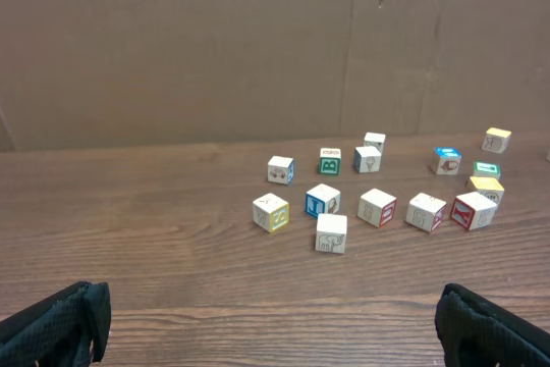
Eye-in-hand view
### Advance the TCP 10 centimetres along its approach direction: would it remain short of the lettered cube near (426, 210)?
yes

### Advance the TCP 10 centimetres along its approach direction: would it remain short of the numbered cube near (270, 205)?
yes

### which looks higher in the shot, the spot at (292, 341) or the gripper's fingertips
In the shot, the gripper's fingertips appear higher than the spot at (292, 341).

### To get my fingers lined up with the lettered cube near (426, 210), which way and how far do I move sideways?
0.183 metres to the right to line up with the lettered cube near (426, 210).

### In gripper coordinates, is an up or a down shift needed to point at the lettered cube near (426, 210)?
To aim directly at the lettered cube near (426, 210), the end effector must shift, in its own frame, down.

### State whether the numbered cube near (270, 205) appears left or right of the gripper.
right

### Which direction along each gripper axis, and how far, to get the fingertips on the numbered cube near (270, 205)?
The TCP reaches the numbered cube near (270, 205) after a tool-frame translation of 0.011 metres to the right, 0.117 metres down and 0.260 metres forward.

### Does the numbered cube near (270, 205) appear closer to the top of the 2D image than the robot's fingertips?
Yes.

